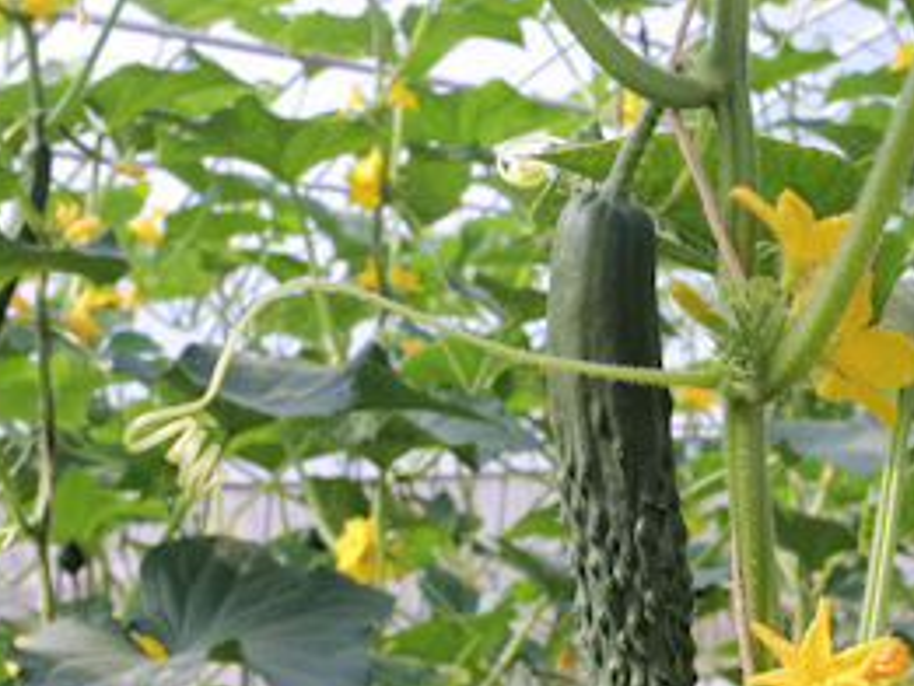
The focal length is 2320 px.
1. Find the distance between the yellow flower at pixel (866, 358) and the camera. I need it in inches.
roughly 31.0 inches
